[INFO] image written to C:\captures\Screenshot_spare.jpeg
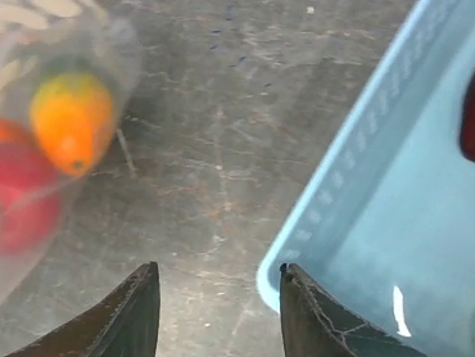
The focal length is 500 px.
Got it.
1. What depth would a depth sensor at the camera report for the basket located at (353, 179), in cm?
That's 35.6 cm.
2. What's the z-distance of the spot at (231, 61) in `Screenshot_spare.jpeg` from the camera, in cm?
41.8 cm from the camera.
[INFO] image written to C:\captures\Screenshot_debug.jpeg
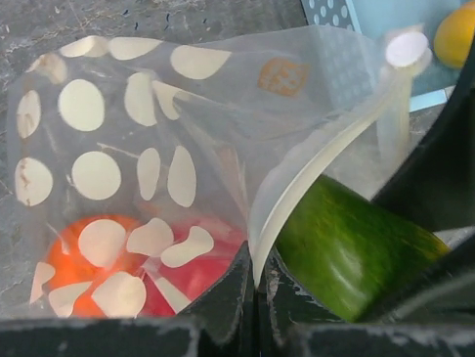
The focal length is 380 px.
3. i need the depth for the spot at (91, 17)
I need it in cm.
It's about 32.4 cm away.
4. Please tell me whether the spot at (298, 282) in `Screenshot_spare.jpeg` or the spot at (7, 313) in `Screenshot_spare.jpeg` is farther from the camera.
The spot at (7, 313) in `Screenshot_spare.jpeg` is the more distant one.
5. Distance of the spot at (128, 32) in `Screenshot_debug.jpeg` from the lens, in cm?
Somewhere near 32.9 cm.
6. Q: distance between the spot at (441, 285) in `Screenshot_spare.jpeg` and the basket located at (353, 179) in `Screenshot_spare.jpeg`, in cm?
About 9.7 cm, straight-line.
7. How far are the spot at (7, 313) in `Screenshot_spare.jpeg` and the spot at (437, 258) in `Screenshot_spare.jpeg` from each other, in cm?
About 36.9 cm.
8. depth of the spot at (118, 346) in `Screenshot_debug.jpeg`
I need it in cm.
3.2 cm.
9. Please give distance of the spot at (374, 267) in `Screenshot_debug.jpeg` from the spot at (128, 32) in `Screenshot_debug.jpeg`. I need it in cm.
28.3 cm or so.
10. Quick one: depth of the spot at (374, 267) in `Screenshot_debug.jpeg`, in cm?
It's about 14.0 cm away.
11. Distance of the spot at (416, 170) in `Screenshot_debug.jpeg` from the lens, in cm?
It's roughly 15.9 cm from the lens.
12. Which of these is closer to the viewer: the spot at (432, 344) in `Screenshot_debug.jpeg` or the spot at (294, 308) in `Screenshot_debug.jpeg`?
the spot at (432, 344) in `Screenshot_debug.jpeg`
